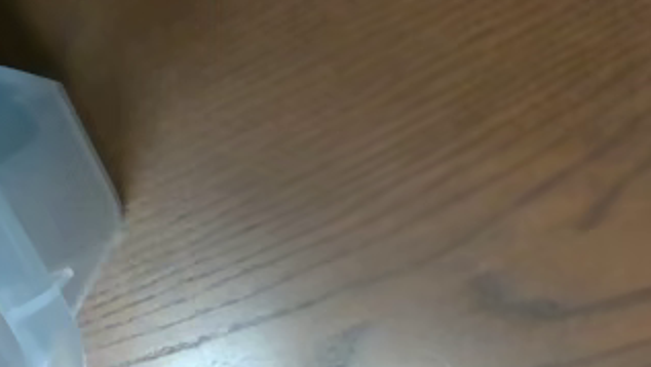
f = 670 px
**What's the distance to the surface at <302, 322> from the camera position?**
28.2 centimeters.

**Distance from the surface at <456, 46> to the surface at <372, 314>?**
11.6 centimeters.

**What's the depth of the surface at <58, 68> in this frame?**
26.0 centimeters.

